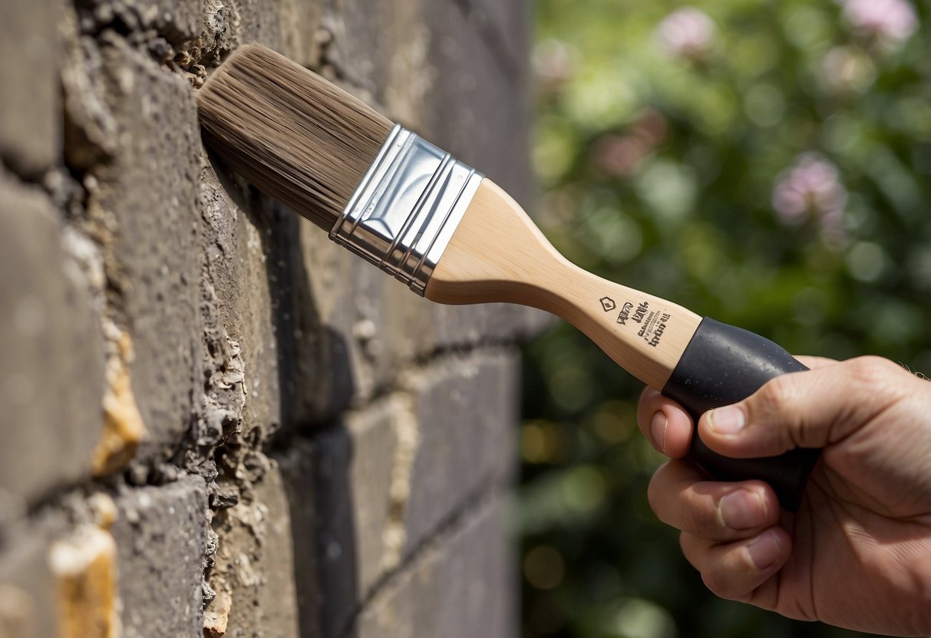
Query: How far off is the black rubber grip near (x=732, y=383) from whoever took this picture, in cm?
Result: roughly 45.8 cm
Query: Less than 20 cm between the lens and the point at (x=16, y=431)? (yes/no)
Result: no
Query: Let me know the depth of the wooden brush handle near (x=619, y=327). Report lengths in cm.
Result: roughly 46.2 cm
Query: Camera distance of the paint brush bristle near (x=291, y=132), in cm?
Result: roughly 45.8 cm
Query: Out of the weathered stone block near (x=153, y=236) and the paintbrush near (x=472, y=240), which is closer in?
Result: the weathered stone block
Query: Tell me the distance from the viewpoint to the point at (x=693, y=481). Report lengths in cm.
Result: roughly 48.1 cm
